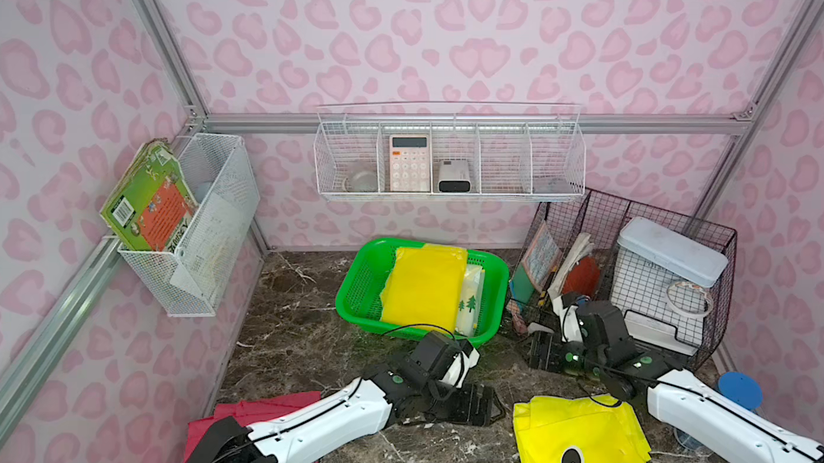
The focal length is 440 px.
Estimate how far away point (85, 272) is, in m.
0.66
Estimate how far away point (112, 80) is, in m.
0.74
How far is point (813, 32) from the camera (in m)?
0.81
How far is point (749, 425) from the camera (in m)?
0.49
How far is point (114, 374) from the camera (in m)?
0.75
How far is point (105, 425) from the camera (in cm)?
71.7
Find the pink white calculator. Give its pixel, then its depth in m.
(410, 156), 0.954 m
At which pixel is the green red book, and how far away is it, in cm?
(154, 204), 73.8 cm
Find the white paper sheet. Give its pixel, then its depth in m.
(205, 264), 0.842 m
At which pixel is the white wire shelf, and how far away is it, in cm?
(388, 150), 94.8 cm
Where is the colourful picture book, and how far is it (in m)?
(541, 257), 1.105 m
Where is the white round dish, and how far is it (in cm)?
(364, 180), 94.5 cm
